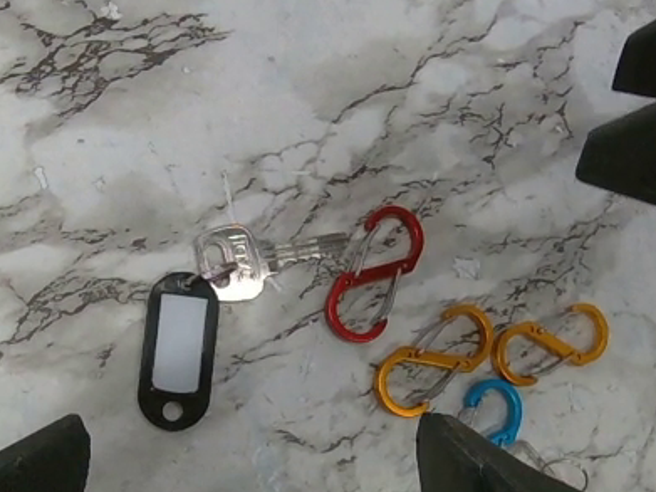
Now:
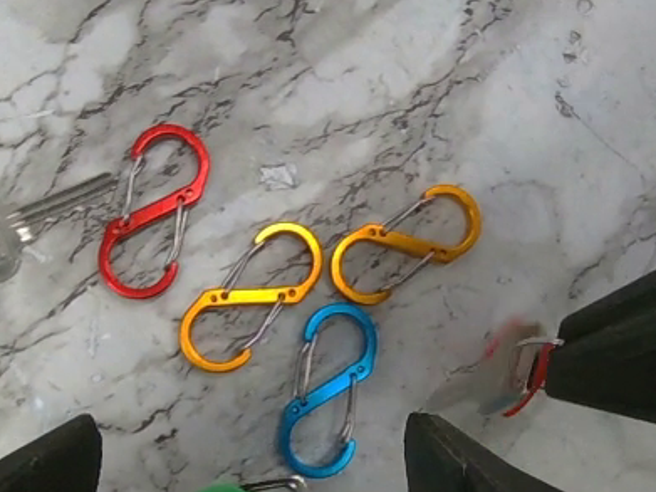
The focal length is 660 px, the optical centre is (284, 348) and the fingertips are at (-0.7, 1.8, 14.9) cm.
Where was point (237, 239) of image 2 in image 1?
[428, 310]
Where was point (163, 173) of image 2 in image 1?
[383, 244]
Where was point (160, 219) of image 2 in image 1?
[376, 279]
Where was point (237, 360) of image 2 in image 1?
[417, 409]
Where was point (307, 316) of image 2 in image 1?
[470, 384]
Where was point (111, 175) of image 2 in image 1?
[346, 235]
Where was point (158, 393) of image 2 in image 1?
[347, 423]
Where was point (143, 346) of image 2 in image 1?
[342, 381]
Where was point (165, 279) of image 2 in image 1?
[375, 329]
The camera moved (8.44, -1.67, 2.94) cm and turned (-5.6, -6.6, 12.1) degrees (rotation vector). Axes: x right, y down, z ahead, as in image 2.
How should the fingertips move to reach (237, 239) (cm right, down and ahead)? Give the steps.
Match in image 1: (428, 310)
Lens distortion: small
Corrected for the turn = (428, 310) rotated by (5.6, 6.6, -12.1) degrees = (493, 204)
Parallax in x = 493 - 237 = 256 px
Pixels from centre = 493 - 284 = 209 px
Depth = (focal length × move right - pixels from centre × move ahead) / parallax = (660 × 8.44 - 209 × 2.94) / 256 = (5570.4 - 614.46) / 256 = 4955.94 / 256 = 19.4 cm
Right of the camera = (x - centre x) × depth / focal length = (237 - 284) × 19.4 / 660 = -1.4 cm
Down from the camera = (y - centre y) × depth / focal length = (239 - 348) × 19.4 / 660 = -3.2 cm
From the fingertips = (right, down, depth) - fingertips = (-1.4, -3.2, 19.4) - (-0.7, 1.8, 14.9) = (-0.7, -5.0, 4.5) cm
Between the fingers? no
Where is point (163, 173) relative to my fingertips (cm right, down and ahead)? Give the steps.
Match in image 1: (383, 244)
Lens distortion: small
Corrected for the turn = (383, 244) rotated by (5.6, 6.6, -12.1) degrees = (433, 146)
Parallax in x = 433 - 163 = 270 px
Pixels from centre = 433 - 284 = 149 px
Depth = (focal length × move right - pixels from centre × move ahead) / parallax = (660 × 8.44 - 149 × 2.94) / 270 = (5570.4 - 438.06) / 270 = 5132.34 / 270 = 19.0 cm
Right of the camera = (x - centre x) × depth / focal length = (163 - 284) × 19.0 / 660 = -3.5 cm
Down from the camera = (y - centre y) × depth / focal length = (173 - 348) × 19.0 / 660 = -5.0 cm
From the fingertips = (right, down, depth) - fingertips = (-3.5, -5.0, 19.0) - (-0.7, 1.8, 14.9) = (-2.8, -6.8, 4.1) cm
Between the fingers? no
